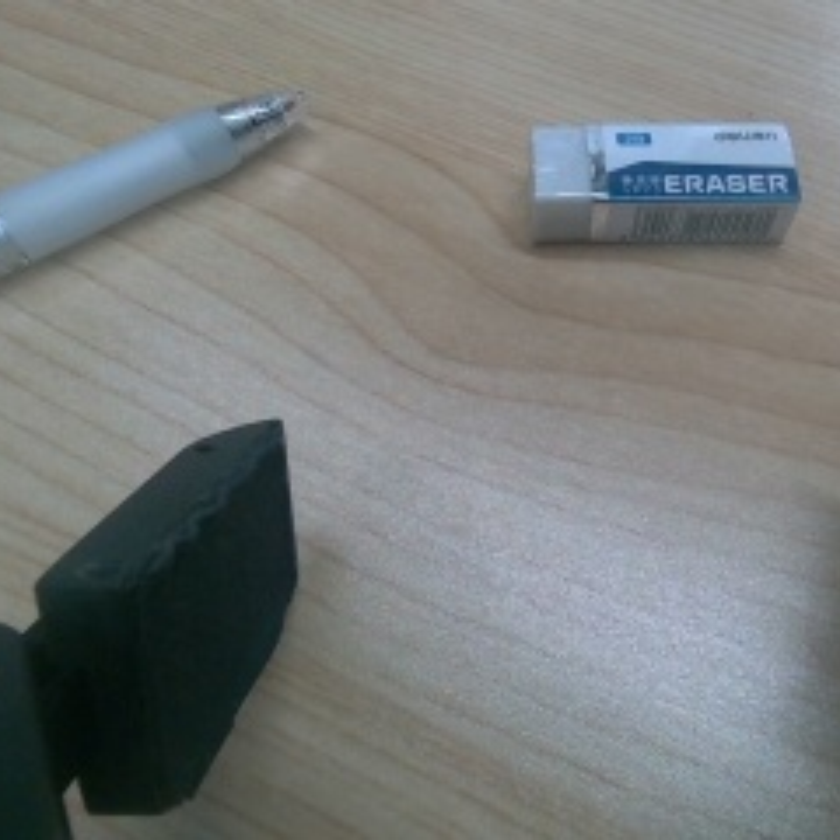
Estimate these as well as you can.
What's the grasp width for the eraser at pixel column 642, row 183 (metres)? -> 0.020 metres
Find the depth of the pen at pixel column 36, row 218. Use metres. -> 0.123 metres
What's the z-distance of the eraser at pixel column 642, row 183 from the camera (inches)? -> 4.8 inches
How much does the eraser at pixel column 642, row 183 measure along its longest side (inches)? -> 1.7 inches
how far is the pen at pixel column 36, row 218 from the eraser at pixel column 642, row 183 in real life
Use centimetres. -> 9.9 centimetres
